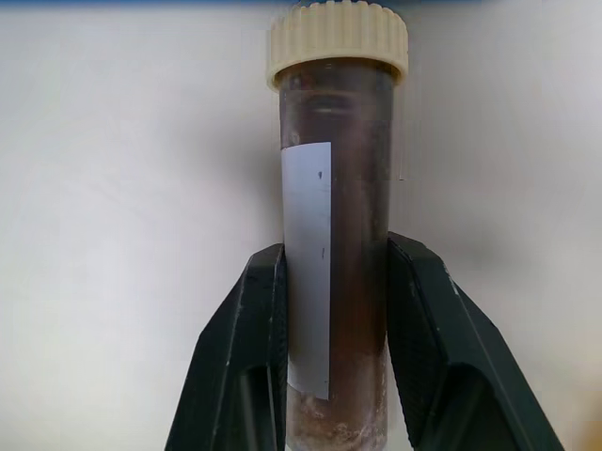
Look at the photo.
| the surface at (286,252) camera depth | 85 mm |
| distance from camera to the surface at (259,133) | 103 mm |
| camera depth of the surface at (297,287) | 82 mm |
| estimated 3D distance, the surface at (308,77) to the surface at (361,368) | 64 mm |
| distance between the surface at (259,133) and the surface at (286,252) | 37 mm |
| the surface at (184,231) to the surface at (301,25) depth separation | 33 mm |
| the surface at (308,77) observed depth | 75 mm |
| camera-to-surface at (361,368) distance | 83 mm |
